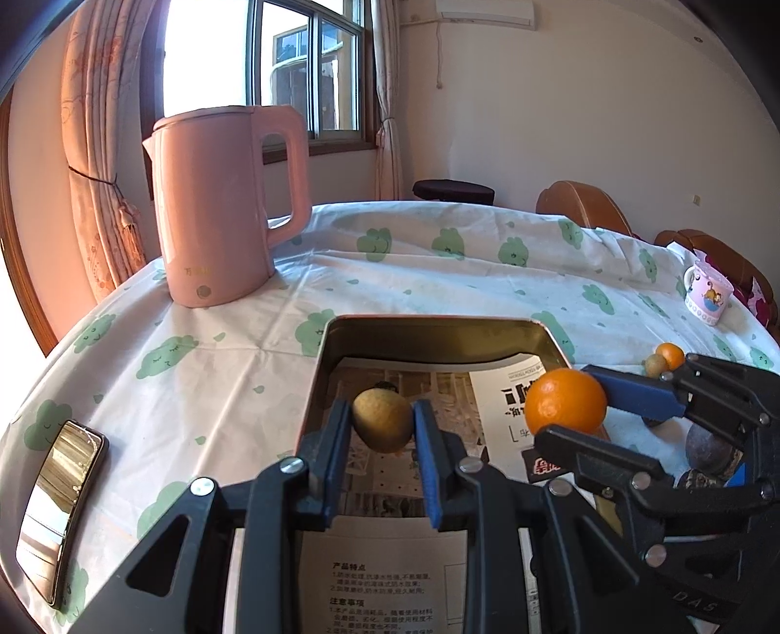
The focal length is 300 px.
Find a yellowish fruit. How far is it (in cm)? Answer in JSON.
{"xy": [382, 421], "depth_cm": 10.7}
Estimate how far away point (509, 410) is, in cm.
18.1
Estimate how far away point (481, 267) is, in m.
0.348
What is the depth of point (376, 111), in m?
1.810
